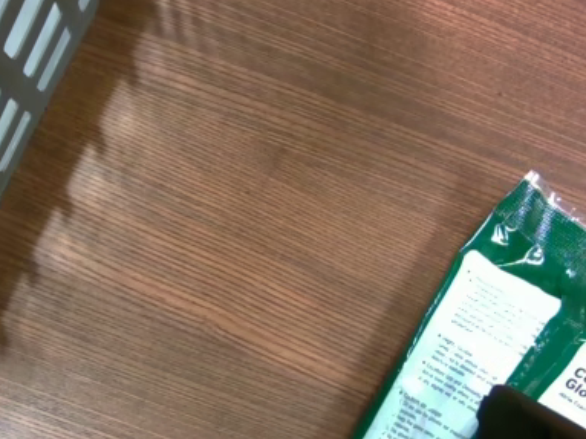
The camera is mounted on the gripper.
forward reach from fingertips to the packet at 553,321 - 13.1 centimeters
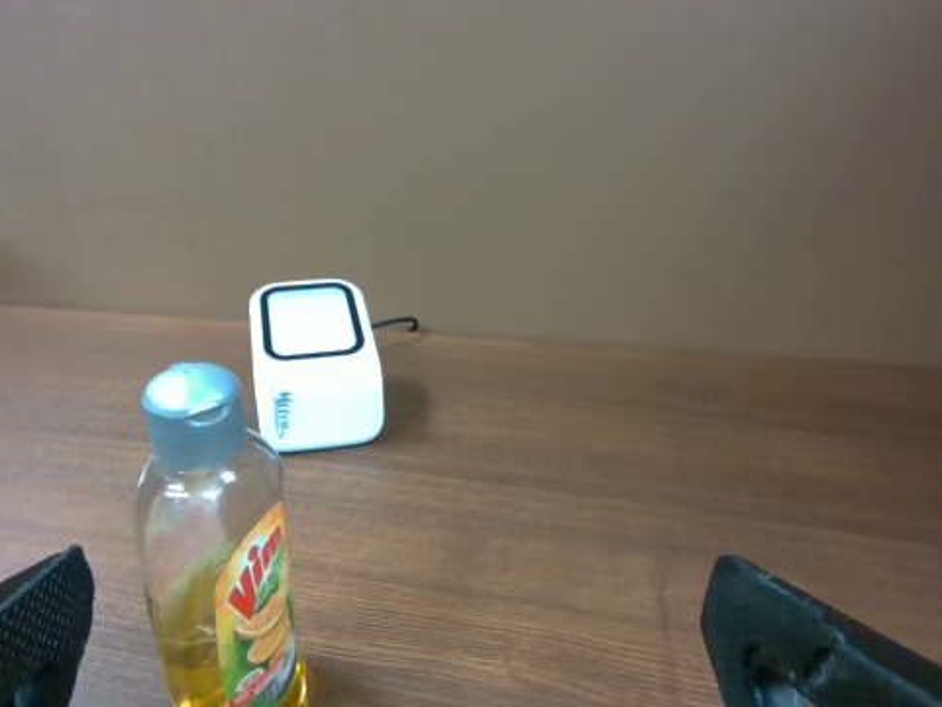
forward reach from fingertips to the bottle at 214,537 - 9.2 centimeters
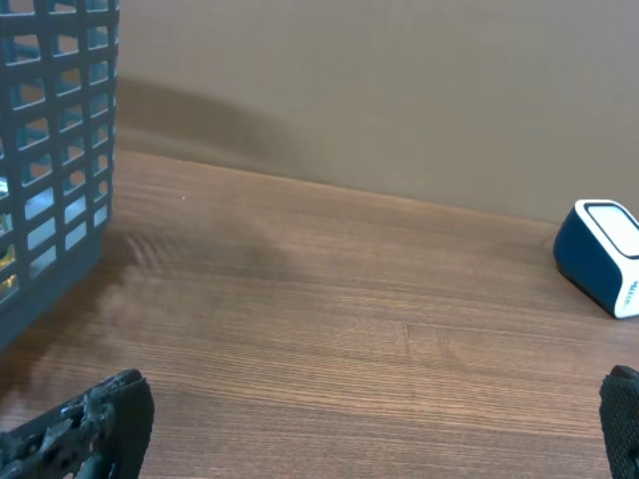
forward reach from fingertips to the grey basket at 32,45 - 19.7 centimeters
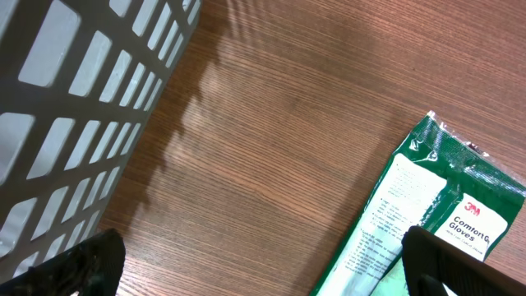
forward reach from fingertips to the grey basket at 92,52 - 3.8 centimeters
